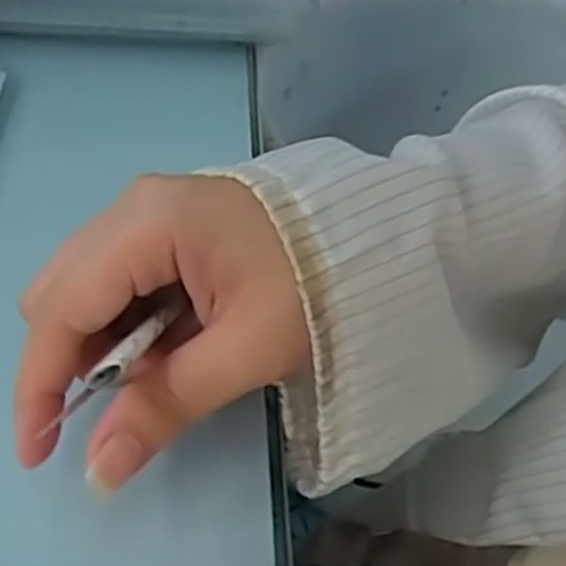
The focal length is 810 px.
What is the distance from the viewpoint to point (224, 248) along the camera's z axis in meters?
0.219

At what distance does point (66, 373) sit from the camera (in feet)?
0.734

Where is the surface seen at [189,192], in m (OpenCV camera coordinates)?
(-0.027, -0.025, 0.225)

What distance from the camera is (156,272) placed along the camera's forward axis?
0.221 meters

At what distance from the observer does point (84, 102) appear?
412 mm

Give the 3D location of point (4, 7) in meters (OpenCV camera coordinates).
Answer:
(-0.131, -0.130, 0.369)

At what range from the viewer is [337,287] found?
8.88 inches

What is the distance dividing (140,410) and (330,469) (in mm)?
62

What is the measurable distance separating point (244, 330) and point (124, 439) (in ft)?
0.145

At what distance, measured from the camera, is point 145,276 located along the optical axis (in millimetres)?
221

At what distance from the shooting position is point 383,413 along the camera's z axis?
24.4cm

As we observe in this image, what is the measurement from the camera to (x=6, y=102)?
360 mm

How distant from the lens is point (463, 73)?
98.6cm

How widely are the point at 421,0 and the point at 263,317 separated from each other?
805 mm

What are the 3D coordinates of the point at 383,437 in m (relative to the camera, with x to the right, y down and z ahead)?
(0.030, 0.047, 0.249)

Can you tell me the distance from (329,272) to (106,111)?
0.240m
